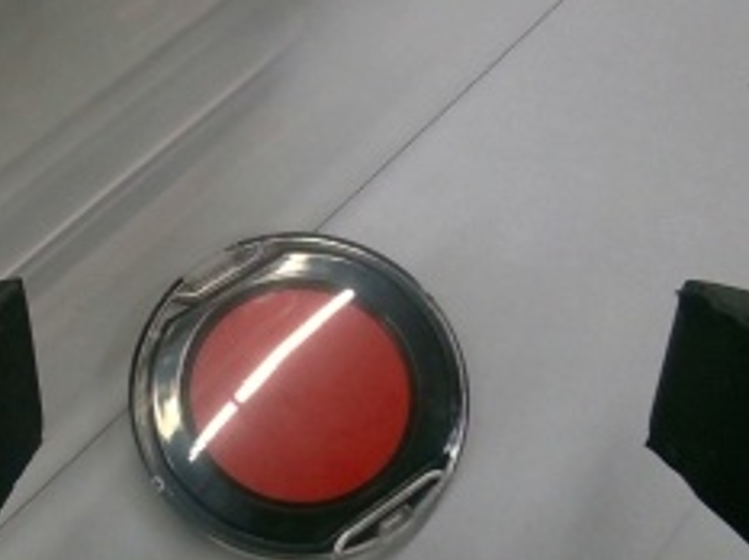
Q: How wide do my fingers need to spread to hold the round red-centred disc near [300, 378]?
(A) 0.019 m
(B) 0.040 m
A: (B) 0.040 m
